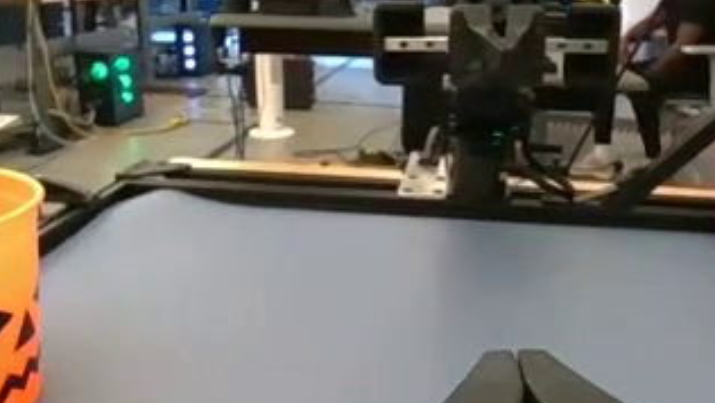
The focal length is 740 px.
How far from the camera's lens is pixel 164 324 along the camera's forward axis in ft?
1.737

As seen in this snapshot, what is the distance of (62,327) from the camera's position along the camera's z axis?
1.732ft

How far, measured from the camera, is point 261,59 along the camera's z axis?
4.922 ft

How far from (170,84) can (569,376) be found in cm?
619.2

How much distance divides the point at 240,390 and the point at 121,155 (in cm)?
404.7

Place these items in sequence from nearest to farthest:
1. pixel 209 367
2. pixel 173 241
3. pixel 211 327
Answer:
pixel 209 367, pixel 211 327, pixel 173 241

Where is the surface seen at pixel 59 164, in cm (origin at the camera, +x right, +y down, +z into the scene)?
(-154.8, -18.3, 411.1)

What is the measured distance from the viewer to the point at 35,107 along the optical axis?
4.882 m

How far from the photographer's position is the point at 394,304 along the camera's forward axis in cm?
55.6

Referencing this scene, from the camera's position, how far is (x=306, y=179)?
84.8cm

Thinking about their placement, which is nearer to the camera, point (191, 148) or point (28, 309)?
point (28, 309)

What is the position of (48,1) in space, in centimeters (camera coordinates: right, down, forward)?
(-198.6, -128.8, 519.0)

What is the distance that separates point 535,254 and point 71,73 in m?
5.161

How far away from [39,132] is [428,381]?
15.597 feet

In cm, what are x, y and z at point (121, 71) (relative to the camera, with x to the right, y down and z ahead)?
(-158.1, -86.8, 531.6)

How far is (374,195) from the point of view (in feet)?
2.596

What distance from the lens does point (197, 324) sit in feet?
1.735

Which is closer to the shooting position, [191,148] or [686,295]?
[686,295]

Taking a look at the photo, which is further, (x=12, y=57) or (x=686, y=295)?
(x=12, y=57)

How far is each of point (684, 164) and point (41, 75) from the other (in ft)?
16.633

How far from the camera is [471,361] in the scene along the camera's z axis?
47.1 centimetres

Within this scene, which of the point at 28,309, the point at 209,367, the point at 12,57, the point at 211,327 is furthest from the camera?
the point at 12,57

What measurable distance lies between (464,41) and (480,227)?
0.247m
